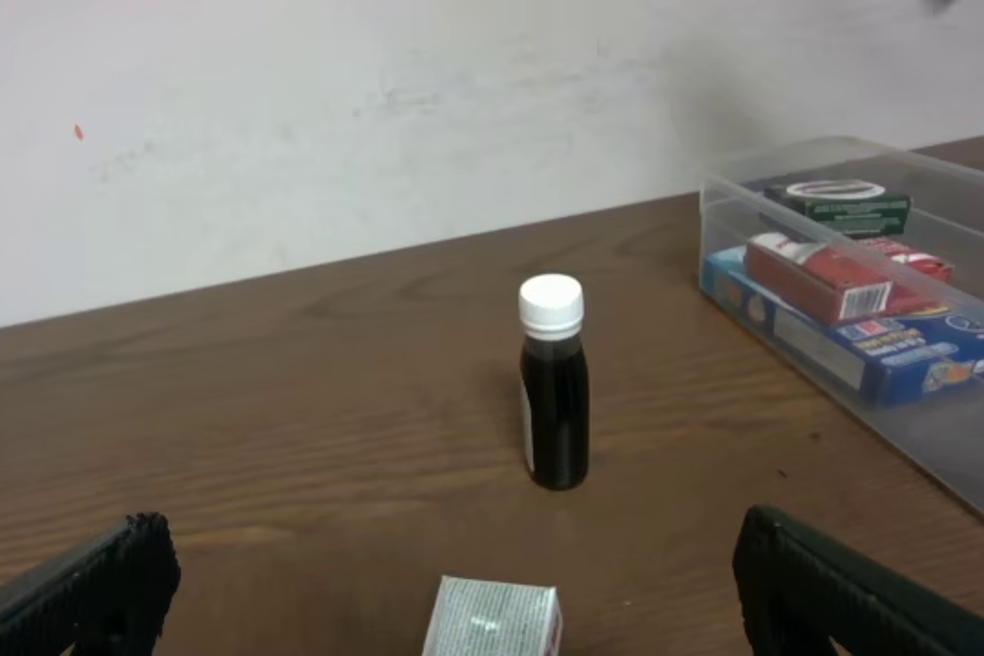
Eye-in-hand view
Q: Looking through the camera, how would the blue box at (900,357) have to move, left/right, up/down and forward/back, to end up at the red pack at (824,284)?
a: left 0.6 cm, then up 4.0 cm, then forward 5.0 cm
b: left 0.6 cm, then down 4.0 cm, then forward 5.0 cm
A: a
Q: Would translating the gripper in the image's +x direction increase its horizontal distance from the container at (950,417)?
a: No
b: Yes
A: a
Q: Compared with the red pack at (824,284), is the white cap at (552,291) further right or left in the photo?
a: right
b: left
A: b
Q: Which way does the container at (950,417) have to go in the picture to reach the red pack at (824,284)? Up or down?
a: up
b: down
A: a
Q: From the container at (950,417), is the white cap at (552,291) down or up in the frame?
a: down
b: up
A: b
